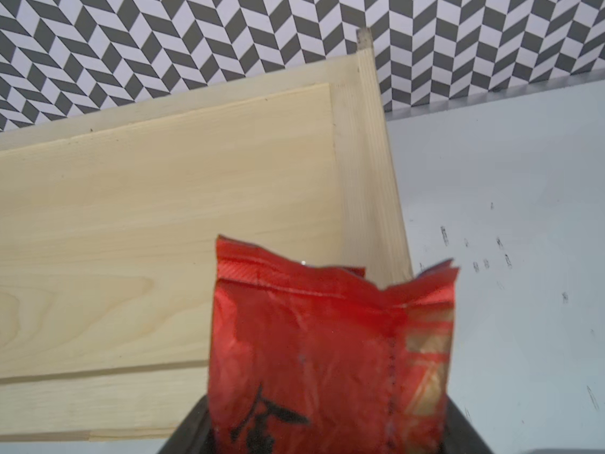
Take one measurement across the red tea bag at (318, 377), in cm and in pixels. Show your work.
Physical span ≈ 4.5 cm
Opposite edges: (209, 369), (446, 387)
Apparent span = √((446 − 209)² + (387 − 369)²) = 238 px
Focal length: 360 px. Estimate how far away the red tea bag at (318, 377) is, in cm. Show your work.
Distance = focal length × physical span ÷ apparent span = 360 × 4.5 ÷ 238 = 6.8 cm
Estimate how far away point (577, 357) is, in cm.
30.5
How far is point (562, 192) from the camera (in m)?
0.375
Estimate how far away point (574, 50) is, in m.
0.425
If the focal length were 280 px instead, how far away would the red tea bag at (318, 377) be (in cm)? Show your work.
Distance = focal length × physical span ÷ apparent span = 280 × 4.5 ÷ 238 = 5.3 cm
